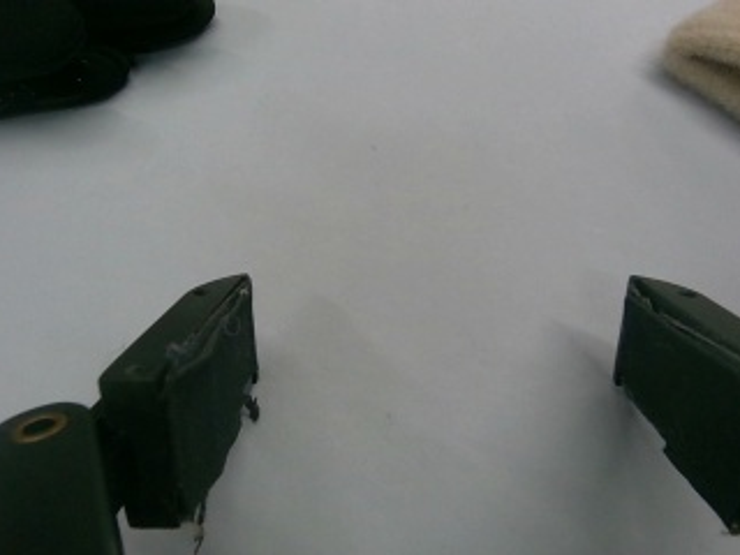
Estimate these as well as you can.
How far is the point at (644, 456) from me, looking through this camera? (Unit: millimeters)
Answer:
approx. 98mm
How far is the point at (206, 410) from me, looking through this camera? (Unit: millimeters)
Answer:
approx. 72mm
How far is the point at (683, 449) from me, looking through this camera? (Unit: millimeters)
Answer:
approx. 70mm
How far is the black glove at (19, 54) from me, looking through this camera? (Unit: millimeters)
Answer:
approx. 134mm
